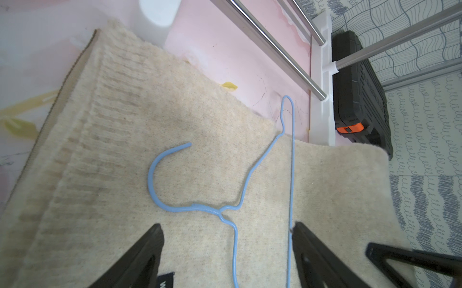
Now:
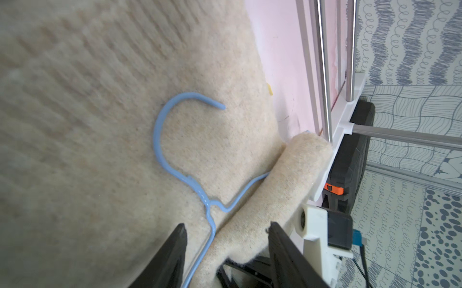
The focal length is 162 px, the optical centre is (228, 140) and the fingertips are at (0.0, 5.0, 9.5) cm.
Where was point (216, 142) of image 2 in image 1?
[197, 153]
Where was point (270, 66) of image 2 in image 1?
[223, 70]
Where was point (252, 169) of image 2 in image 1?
[243, 156]
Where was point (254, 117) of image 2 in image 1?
[222, 118]
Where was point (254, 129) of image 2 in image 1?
[227, 127]
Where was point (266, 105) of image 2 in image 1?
[228, 104]
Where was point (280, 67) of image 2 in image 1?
[233, 63]
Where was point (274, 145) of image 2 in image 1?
[255, 128]
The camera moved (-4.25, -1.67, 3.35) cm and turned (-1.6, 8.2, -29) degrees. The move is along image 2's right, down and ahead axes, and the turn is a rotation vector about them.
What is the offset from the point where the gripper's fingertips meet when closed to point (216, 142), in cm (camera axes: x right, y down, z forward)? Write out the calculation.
In image 1: (197, 153)
Lens distortion: small
Corrected for the turn = (197, 153) rotated by (1.6, -8.2, 29) degrees = (172, 126)
Shift in x = 172 - 216 = -44 px
Pixels from centre = 172 - 228 = -56 px
Depth = (focal length * move right - pixels from centre * move ahead) / shift = (162 * (-4.25) - (-56) * 3.35) / (-44) = (-688.5 - (-187.6)) / (-44) = -500.9 / (-44) = 11.4 cm
Right of the camera = (x - centre x) * depth / focal length = (216 - 228) * 11.4 / 162 = -0.8 cm
Down from the camera = (y - centre y) * depth / focal length = (142 - 140) * 11.4 / 162 = 0.1 cm
Offset = (right, down, depth) - fingertips = (-0.8, 0.1, 11.4) - (0.0, 5.0, 9.5) = (-0.8, -4.9, 1.9) cm
Between the fingers? no
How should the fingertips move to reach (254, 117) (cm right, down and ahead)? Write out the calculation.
In image 1: (222, 118)
Lens distortion: small
Corrected for the turn = (222, 118) rotated by (1.6, -8.2, 29) degrees = (212, 107)
Shift in x = 212 - 254 = -42 px
Pixels from centre = 212 - 228 = -16 px
Depth = (focal length * move right - pixels from centre * move ahead) / shift = (162 * (-4.25) - (-16) * 3.35) / (-42) = (-688.5 - (-53.6)) / (-42) = -634.9 / (-42) = 15.1 cm
Right of the camera ~ 2.5 cm
Down from the camera ~ -2.0 cm
Offset = (right, down, depth) - fingertips = (2.5, -2.0, 15.1) - (0.0, 5.0, 9.5) = (2.5, -7.0, 5.6) cm
Between the fingers? no
